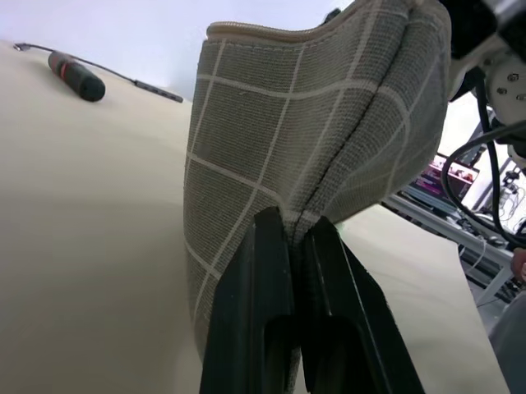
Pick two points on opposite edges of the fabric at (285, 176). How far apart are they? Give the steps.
Real size: about 9.9 cm
Edges: (185, 176), (415, 176)
Size in pixels = 415 - 185 = 230 px
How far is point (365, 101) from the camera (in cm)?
7.9
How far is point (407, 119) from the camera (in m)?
0.085
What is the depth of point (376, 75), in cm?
7.9
